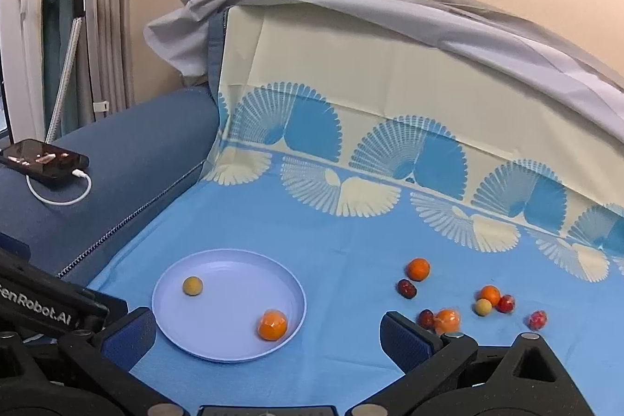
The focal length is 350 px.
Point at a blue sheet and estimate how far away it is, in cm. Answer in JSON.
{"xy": [346, 262], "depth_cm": 55.3}
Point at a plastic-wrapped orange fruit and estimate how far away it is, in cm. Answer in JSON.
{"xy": [272, 326], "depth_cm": 39.9}
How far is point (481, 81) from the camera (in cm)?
59.8
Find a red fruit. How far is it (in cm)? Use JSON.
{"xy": [406, 287], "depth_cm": 48.7}
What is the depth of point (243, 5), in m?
0.700
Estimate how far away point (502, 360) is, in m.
0.069
